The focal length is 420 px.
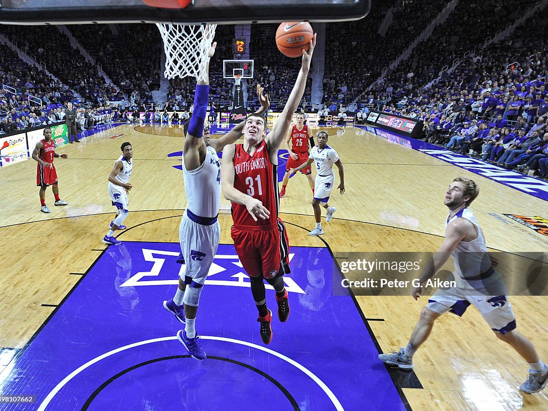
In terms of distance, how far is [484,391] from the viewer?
3.85m

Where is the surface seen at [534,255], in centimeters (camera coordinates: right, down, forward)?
(431, 83, 694)

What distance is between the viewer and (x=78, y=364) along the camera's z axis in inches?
159

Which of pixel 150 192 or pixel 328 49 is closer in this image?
pixel 150 192

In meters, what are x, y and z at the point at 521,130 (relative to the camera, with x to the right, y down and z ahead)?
(8.42, -2.54, 14.22)

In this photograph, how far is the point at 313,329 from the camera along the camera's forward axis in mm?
4767

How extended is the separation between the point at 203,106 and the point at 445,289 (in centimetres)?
267

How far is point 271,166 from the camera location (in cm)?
387

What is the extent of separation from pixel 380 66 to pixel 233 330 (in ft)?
118

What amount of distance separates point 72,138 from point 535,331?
19016mm

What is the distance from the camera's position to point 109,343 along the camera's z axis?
438 centimetres

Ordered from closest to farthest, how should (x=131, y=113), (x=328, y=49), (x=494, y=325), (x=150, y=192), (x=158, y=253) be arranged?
(x=494, y=325) < (x=158, y=253) < (x=150, y=192) < (x=131, y=113) < (x=328, y=49)

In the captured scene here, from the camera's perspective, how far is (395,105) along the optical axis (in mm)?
30010

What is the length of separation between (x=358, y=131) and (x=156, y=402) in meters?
23.3

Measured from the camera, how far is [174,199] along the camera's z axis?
9772mm

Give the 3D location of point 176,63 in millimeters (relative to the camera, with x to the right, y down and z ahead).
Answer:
(-1147, -1661, 4937)

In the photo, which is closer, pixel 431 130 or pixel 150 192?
pixel 150 192

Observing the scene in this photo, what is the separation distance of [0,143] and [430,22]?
34093 mm

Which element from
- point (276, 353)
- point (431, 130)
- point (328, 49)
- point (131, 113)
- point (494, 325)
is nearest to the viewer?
point (494, 325)

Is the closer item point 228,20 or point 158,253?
point 228,20

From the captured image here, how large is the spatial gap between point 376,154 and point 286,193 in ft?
24.7

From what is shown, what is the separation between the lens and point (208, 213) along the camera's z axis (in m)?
3.94

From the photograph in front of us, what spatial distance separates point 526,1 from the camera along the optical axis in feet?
100.0
